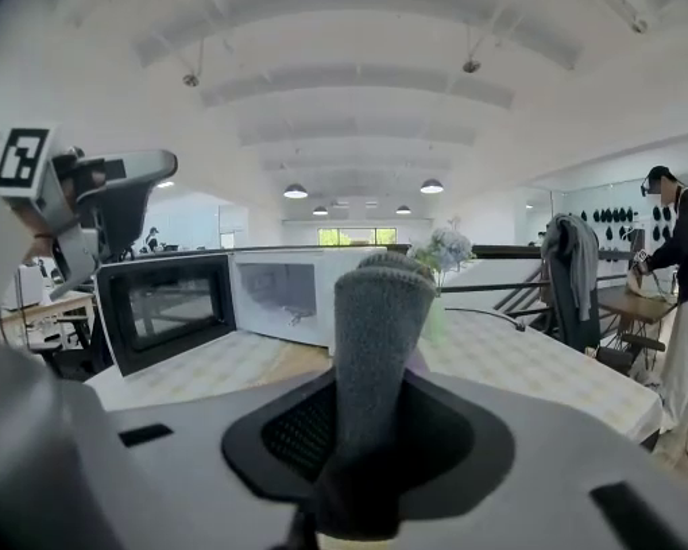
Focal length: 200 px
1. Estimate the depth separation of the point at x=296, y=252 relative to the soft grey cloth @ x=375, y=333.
Approximately 39.3 centimeters
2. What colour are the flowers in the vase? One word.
Blue
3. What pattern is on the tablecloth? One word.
Checked
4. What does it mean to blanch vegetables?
Boil briefly, then chill in ice water.
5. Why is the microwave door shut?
It isn't, the door's open.
